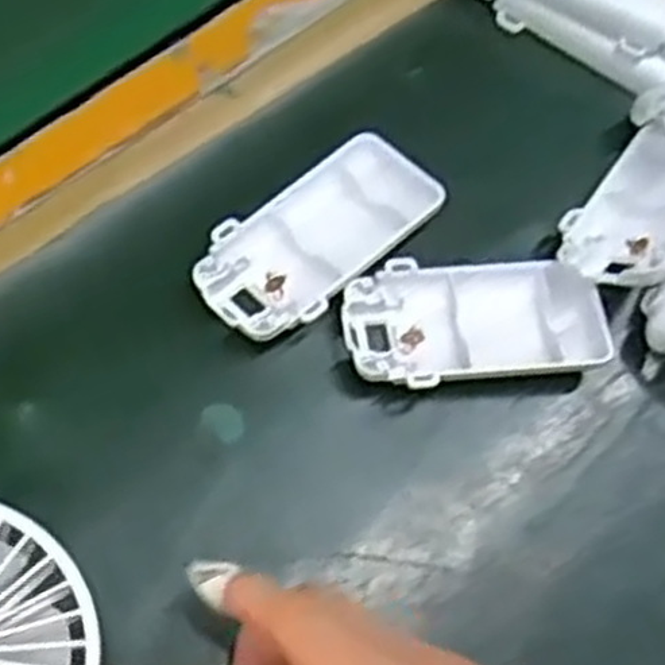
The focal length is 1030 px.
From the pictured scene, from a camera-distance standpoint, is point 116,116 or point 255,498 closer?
point 255,498

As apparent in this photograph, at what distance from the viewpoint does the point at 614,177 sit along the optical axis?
430 millimetres

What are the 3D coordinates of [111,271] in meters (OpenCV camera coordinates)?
(-0.083, -0.022, 0.386)

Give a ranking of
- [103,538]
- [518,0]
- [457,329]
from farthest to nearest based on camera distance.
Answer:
[518,0] > [457,329] > [103,538]

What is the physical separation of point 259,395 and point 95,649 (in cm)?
13.4

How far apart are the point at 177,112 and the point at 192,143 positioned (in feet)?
0.053

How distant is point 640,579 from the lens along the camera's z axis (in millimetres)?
372

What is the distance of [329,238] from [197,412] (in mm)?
83

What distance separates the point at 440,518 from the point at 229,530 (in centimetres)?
7.7

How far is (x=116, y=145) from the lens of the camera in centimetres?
41.1

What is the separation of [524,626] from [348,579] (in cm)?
6.4

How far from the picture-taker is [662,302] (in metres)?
0.402

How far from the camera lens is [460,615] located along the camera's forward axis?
14.23 inches

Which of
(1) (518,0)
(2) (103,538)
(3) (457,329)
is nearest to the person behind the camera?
(2) (103,538)

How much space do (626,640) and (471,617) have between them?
5.4 cm

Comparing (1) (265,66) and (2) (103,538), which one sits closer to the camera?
(2) (103,538)

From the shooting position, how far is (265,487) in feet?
1.214

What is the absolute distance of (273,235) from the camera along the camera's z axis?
0.400 meters

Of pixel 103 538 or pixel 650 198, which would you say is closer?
pixel 103 538

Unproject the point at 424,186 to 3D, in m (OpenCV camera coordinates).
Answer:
(0.034, -0.054, 0.408)

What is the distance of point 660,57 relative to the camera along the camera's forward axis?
0.446 metres

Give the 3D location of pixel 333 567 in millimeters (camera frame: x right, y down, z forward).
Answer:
(1, 82, 357)

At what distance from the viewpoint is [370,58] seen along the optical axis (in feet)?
1.461
